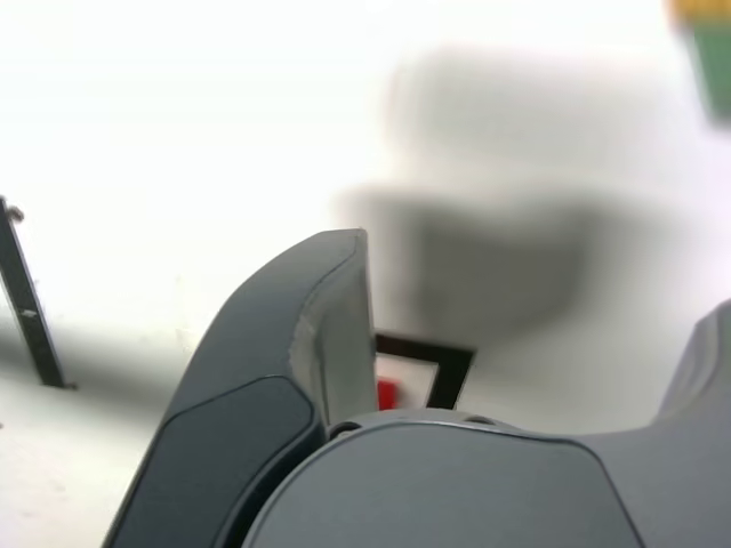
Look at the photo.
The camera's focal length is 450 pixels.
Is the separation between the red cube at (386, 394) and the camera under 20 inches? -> Yes
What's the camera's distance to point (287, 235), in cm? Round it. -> Somewhere near 23 centimeters.
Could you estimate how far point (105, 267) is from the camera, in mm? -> Estimated at 254 millimeters.
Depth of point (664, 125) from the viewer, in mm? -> That's 176 millimeters.
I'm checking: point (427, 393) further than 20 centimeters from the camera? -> Yes
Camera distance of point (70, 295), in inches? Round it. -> Its depth is about 11 inches.
